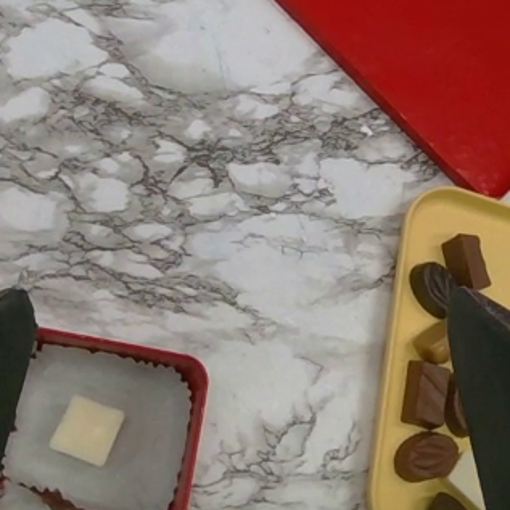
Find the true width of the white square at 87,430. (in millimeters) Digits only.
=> 27
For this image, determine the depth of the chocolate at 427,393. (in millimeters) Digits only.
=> 386
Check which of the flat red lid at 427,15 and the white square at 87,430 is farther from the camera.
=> flat red lid
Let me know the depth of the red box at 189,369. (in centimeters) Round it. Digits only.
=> 34
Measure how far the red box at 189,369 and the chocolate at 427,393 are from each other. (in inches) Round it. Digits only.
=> 5
